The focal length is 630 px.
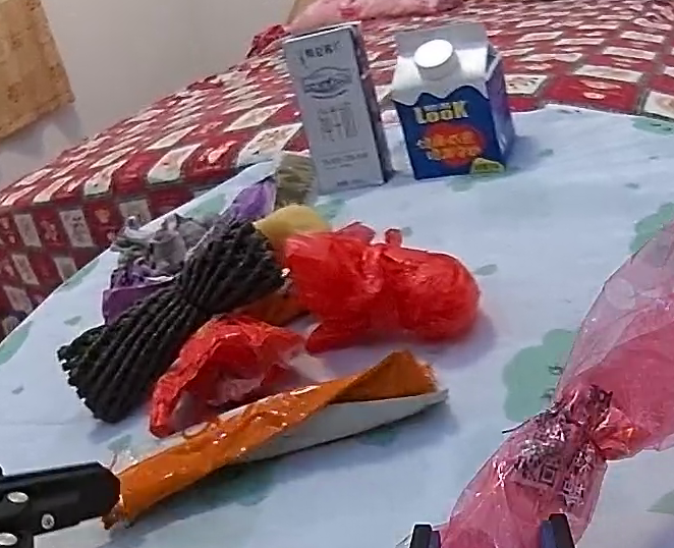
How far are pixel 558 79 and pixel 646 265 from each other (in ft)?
2.07

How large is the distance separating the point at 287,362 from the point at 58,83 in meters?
2.67

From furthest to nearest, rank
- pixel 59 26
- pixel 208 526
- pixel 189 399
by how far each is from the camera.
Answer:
1. pixel 59 26
2. pixel 189 399
3. pixel 208 526

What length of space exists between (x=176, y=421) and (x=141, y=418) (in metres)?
0.04

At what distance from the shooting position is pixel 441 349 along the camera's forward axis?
0.895ft

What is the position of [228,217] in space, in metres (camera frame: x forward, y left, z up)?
(0.417, 0.073, 0.039)

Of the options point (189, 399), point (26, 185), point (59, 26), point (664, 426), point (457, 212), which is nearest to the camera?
point (664, 426)

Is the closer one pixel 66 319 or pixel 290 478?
pixel 290 478

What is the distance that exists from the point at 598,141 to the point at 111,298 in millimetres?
359

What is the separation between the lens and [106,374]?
0.978 feet

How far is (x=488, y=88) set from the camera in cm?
43.4

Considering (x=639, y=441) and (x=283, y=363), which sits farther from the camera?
(x=283, y=363)

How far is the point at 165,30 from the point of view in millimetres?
2985

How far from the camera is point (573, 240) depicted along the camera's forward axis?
325 mm

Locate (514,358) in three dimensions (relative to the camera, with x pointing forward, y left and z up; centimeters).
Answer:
(25.1, -7.3, -3.4)

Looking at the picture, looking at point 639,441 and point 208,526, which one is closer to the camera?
point 639,441

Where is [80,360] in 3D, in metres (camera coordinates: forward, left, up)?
(0.298, 0.131, -0.038)

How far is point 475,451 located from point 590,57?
79.6 cm

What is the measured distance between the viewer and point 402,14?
2210mm

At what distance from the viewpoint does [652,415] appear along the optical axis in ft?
0.41

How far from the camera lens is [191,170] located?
87.7cm

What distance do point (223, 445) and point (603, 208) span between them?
0.25 m

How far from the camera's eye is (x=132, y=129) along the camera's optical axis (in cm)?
152.4
